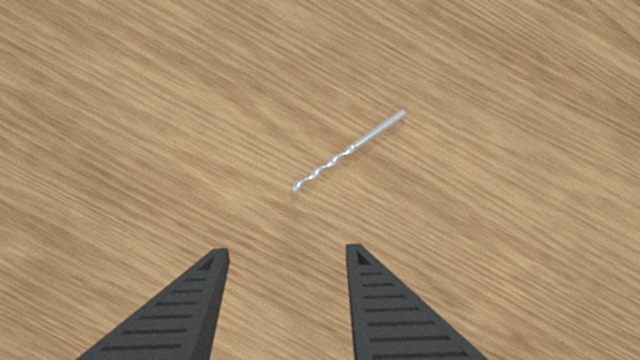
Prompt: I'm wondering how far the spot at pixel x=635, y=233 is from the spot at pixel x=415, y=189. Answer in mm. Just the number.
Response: 119

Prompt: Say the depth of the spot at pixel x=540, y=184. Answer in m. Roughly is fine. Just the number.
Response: 0.22

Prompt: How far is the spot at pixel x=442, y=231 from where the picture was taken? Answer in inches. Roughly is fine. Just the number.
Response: 9

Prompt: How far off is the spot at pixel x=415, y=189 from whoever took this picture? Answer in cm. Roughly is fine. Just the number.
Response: 22

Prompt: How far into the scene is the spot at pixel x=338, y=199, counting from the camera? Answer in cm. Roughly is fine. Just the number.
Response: 22

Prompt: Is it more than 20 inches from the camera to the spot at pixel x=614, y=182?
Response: no

